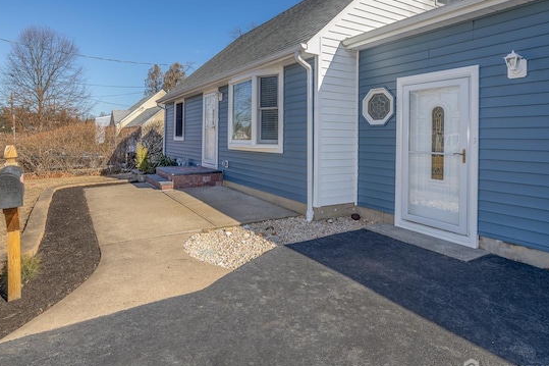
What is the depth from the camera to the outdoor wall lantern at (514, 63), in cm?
366.6
